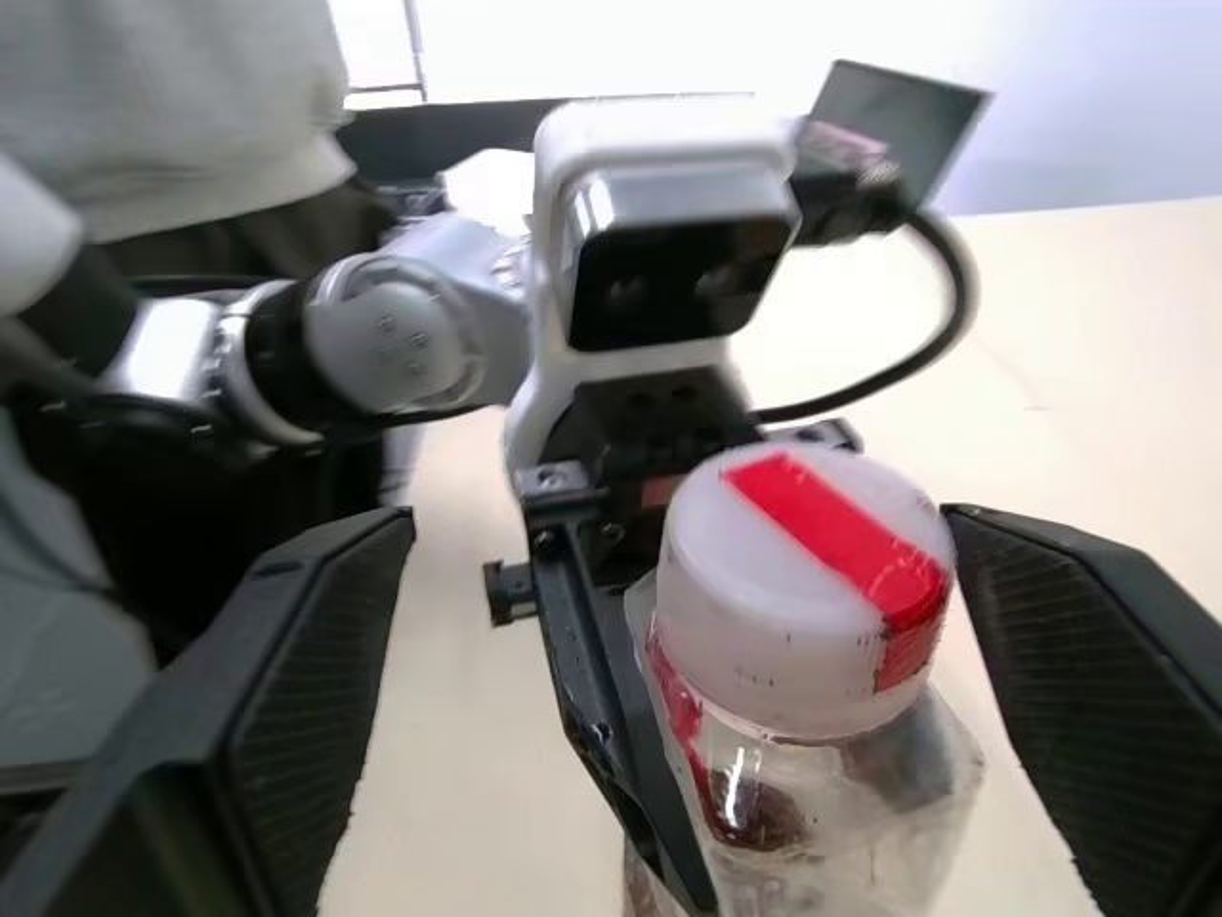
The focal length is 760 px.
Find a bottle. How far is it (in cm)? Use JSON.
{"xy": [787, 616], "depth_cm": 8.4}
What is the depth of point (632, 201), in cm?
12.5
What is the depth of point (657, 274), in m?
0.138
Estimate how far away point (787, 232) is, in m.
0.137
